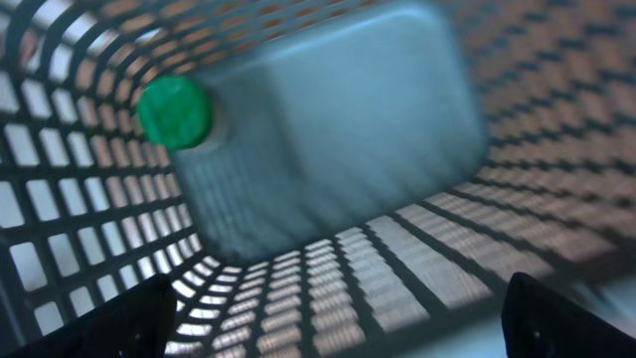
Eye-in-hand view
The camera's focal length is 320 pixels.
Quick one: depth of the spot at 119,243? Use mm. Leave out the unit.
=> 243
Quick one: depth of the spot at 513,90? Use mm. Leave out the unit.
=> 318
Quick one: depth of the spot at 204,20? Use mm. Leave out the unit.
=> 290
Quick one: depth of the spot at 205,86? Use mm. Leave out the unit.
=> 375
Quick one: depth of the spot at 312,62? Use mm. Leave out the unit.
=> 381
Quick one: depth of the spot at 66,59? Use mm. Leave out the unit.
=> 240
